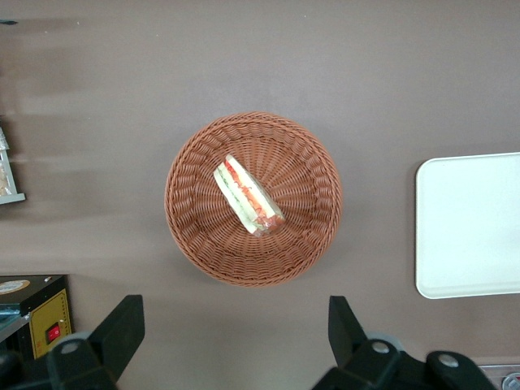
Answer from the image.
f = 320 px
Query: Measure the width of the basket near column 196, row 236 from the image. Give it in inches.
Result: The basket near column 196, row 236: about 11.5 inches.
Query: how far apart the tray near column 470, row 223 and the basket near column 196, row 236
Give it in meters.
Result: approx 0.503 meters
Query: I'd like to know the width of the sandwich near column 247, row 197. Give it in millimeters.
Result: The sandwich near column 247, row 197: about 53 millimeters.
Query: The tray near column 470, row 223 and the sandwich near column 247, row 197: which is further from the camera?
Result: The tray is further away.
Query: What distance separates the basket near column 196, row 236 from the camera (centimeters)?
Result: That's 56.0 centimeters.
